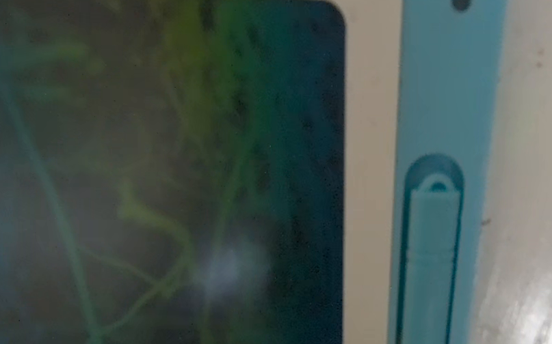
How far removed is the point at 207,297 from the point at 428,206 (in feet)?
0.14

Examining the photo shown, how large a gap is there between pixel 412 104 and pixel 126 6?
4.4 cm

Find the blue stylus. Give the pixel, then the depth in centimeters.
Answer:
(429,301), 7.8 centimeters

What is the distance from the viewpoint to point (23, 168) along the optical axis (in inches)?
3.45

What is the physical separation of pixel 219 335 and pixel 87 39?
1.99 inches

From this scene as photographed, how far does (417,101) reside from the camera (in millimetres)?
71

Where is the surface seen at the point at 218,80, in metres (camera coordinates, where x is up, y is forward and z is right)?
(0.013, 0.077, -0.008)

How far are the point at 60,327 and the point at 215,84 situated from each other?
53 millimetres

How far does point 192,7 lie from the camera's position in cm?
7.5

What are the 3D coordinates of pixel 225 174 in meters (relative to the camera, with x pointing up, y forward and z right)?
(-0.001, 0.081, -0.007)

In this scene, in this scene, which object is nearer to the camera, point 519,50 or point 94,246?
point 519,50

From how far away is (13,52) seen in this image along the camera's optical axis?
0.08 metres

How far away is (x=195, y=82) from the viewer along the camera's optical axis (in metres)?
0.08

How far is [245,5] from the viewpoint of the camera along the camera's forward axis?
0.240ft

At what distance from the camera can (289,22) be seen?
7.2 cm

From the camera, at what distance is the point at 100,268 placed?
0.297ft
